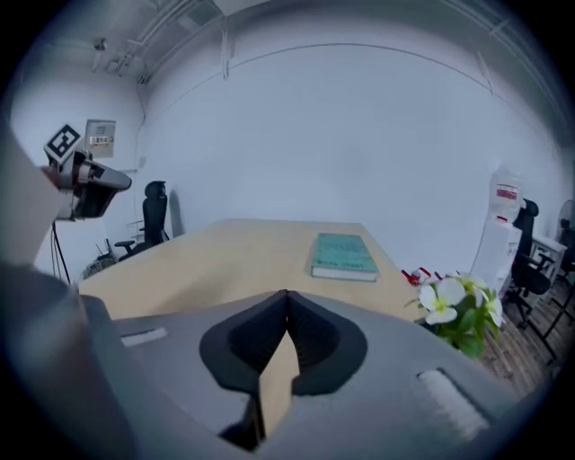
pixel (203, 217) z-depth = 47.1 inches
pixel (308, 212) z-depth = 35.5 inches
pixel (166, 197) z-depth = 46.3 inches
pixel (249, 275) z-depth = 13.4 inches
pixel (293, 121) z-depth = 29.9 inches
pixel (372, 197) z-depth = 29.9 inches
